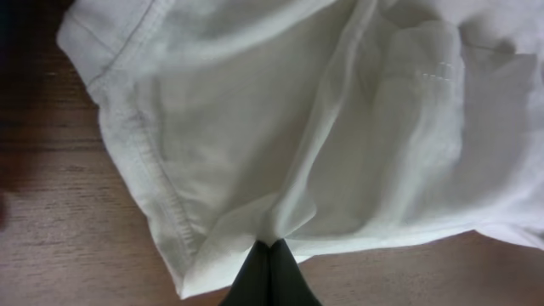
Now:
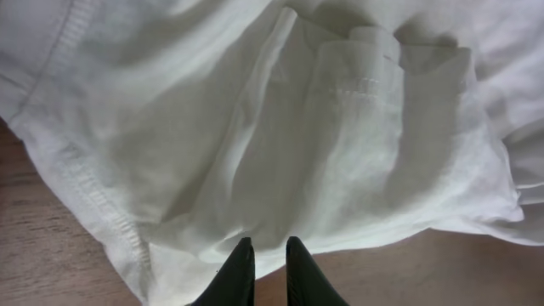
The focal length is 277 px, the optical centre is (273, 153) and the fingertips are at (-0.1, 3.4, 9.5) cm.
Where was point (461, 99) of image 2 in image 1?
[529, 98]
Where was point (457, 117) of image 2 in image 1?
[527, 115]
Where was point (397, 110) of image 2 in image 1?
[460, 102]
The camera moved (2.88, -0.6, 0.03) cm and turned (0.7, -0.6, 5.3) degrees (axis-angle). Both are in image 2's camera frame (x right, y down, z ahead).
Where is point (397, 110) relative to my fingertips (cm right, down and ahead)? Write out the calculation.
Same point in image 1: (460, 102)
Lens distortion: small
With the camera's turn undone = (460, 102) rotated by (-0.7, 0.6, -5.3) degrees = (458, 88)
Shift in x = 458 - 397 = 61 px
Pixels from centre = 458 - 273 = 185 px
Depth = (focal length * move right - pixels from centre * move ahead) / shift = (277 * 2.88 - 185 * 0.03) / 61 = (797.76 - 5.55) / 61 = 792.21 / 61 = 13.0 cm
Right of the camera = (x - centre x) * depth / focal length = (397 - 273) * 13.0 / 277 = 5.8 cm
Down from the camera = (y - centre y) * depth / focal length = (110 - 153) * 13.0 / 277 = -2.0 cm
From the fingertips = (right, down, depth) - fingertips = (5.8, -2.0, 13.0) - (-0.1, 3.4, 9.5) = (5.9, -5.4, 3.5) cm
Between the fingers? no
